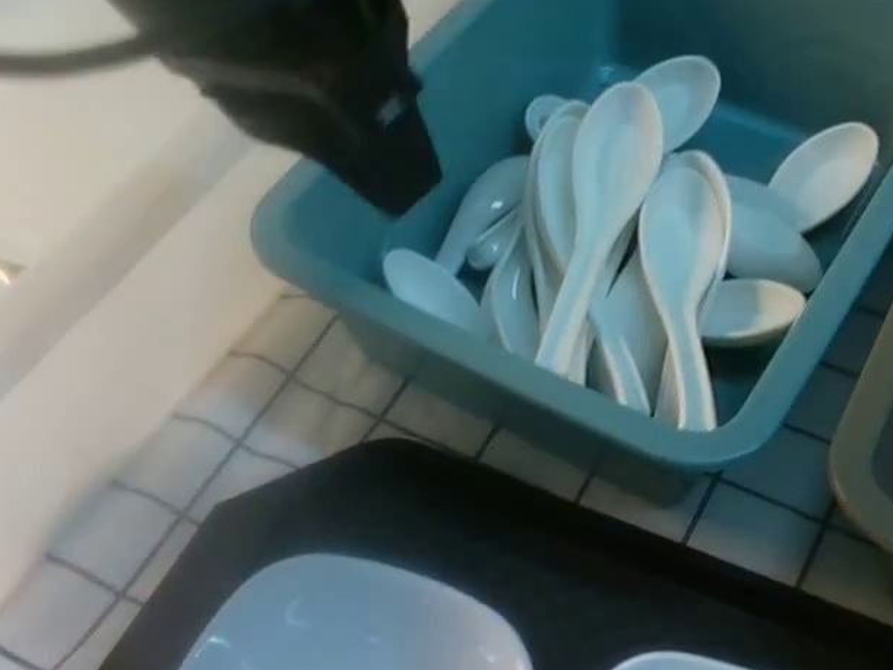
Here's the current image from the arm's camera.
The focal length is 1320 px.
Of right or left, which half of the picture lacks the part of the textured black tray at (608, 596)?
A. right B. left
B.

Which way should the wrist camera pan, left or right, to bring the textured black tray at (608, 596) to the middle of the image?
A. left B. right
B.

